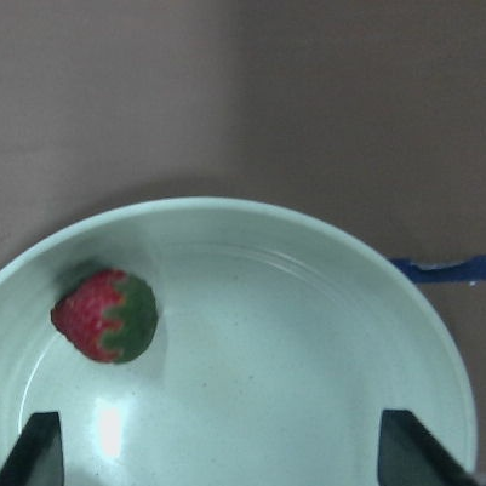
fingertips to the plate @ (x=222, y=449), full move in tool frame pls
0.4 centimeters right, 3.5 centimeters down and 5.4 centimeters forward
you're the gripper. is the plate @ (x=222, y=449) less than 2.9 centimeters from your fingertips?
no
